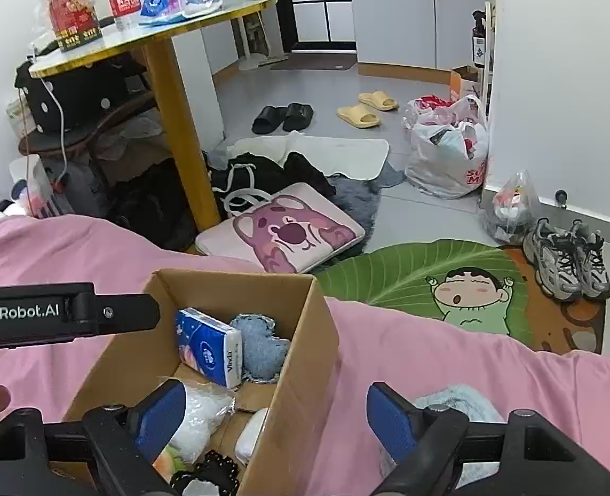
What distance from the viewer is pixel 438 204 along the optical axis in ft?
4.143

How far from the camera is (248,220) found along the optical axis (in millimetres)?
1101

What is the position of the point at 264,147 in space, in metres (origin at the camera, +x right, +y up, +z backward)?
(-0.163, 0.419, -1.620)

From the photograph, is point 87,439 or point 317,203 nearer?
point 87,439

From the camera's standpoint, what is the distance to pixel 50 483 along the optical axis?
0.048m

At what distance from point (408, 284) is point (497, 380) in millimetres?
710

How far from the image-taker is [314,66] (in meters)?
2.505

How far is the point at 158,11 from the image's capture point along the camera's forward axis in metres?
0.591

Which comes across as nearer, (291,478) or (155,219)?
(291,478)

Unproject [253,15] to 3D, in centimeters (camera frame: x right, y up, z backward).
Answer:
(-33.7, 171.7, -255.8)

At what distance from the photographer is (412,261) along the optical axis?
108.1cm

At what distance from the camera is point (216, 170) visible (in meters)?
1.346

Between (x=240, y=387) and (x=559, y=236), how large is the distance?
0.969 m

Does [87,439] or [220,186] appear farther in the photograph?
[220,186]

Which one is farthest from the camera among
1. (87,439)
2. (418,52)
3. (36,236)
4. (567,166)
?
(418,52)

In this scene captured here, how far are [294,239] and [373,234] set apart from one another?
271mm

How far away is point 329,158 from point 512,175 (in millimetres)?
680

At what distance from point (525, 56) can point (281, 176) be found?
855 millimetres

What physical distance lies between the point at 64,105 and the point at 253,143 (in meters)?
0.829

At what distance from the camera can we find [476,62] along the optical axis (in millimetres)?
1236

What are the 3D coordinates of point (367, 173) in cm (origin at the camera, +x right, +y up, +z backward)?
(22.5, 27.1, -141.3)

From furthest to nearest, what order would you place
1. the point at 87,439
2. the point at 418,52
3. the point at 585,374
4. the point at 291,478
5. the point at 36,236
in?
the point at 418,52 → the point at 36,236 → the point at 585,374 → the point at 291,478 → the point at 87,439

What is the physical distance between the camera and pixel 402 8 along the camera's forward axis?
75.04 inches
